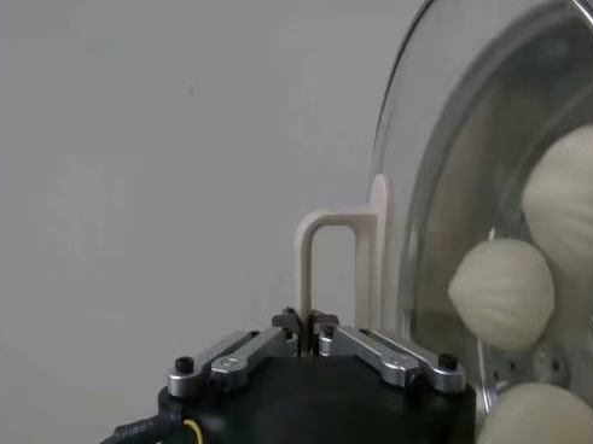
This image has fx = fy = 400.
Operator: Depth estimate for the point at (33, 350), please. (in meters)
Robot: 0.533m
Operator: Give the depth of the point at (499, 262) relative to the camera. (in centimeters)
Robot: 27.0cm
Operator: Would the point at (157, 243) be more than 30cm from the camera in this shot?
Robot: Yes
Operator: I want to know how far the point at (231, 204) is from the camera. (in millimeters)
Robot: 504mm
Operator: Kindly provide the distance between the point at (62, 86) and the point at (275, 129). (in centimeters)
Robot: 27.1cm
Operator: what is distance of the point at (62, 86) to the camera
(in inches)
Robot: 18.9in
